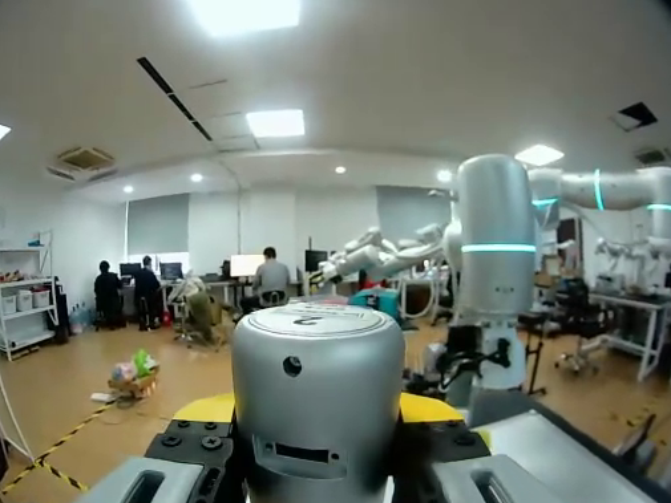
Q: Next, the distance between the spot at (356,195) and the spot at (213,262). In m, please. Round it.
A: approximately 2.8m
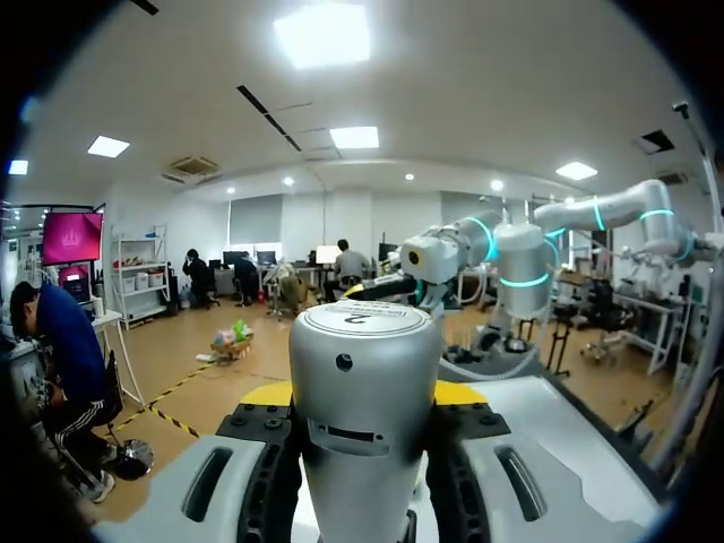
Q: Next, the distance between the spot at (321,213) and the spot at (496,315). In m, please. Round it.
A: approximately 3.9m
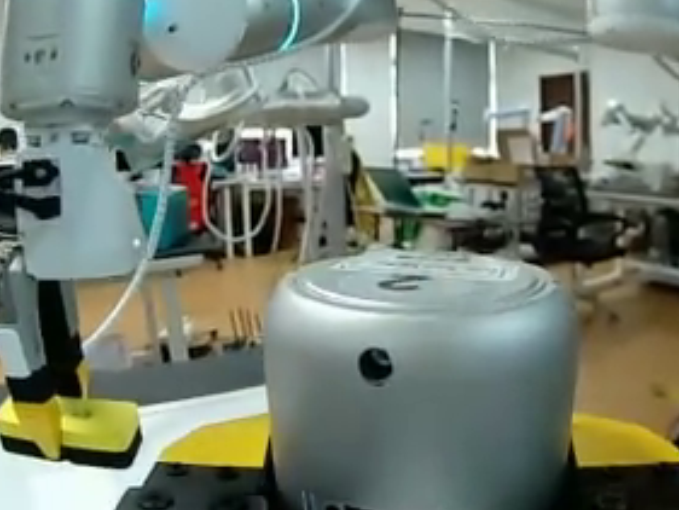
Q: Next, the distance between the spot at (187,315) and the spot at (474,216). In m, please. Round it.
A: approximately 2.0m
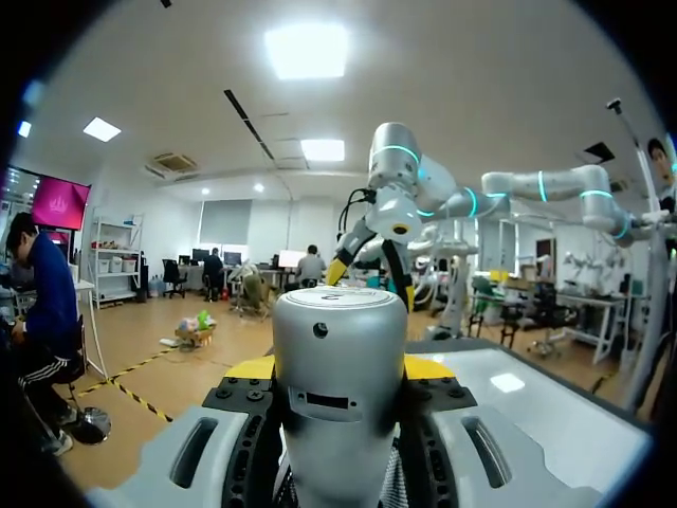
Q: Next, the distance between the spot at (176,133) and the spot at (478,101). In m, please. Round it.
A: approximately 3.7m
